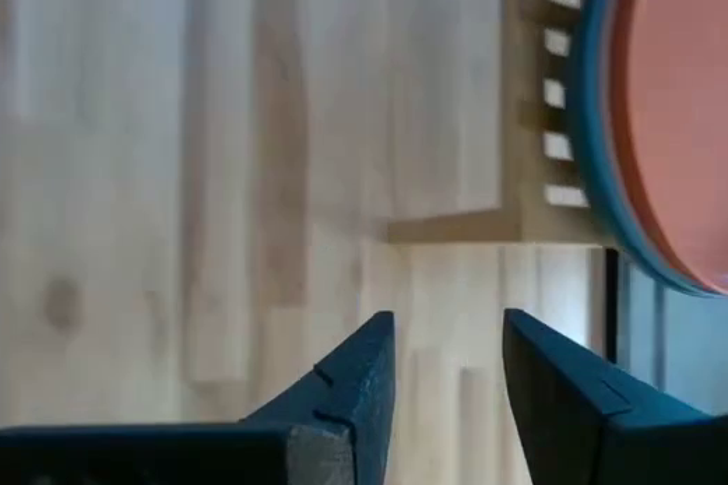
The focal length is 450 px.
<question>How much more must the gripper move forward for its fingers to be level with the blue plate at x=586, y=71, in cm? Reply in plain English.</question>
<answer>In the gripper's forward direction, the gap from the tips to the blue plate measures 11.2 centimetres.</answer>
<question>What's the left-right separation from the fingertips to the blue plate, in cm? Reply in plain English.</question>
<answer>Laterally, the blue plate lies away from the gripper tips by 6.5 centimetres right.</answer>
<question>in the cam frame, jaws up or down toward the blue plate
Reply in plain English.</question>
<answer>In the camera picture, the vertical way to aim at the blue plate is up.</answer>
